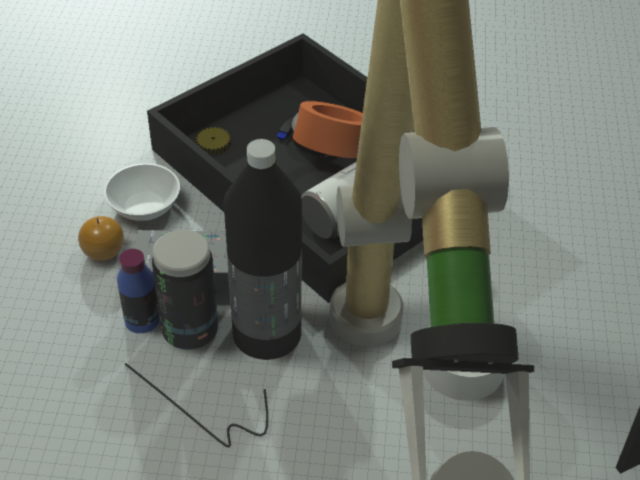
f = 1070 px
How far is the surface at (284, 113) from me, looking through this camera? Answer: Approx. 5.5 ft
depth from camera for the surface at (487, 340) Answer: Approx. 2.7 ft
Quick one: the jar at (185, 289) or the gear at (213, 140), which is farther out from the camera? Answer: The gear
Tell me how far into the scene the surface at (138, 181) sits, measured from the camera. Answer: Approx. 5.0 ft
Depth check: is the bottle at (137, 292) in front of the surface at (549, 196) from the camera's point of view? Answer: Yes
What is the distance between the camera and the surface at (216, 224)? Answer: Approx. 4.9 ft
Seen from the camera, which is farther off, the surface at (339, 255) or the surface at (631, 131)? Answer: The surface at (631, 131)
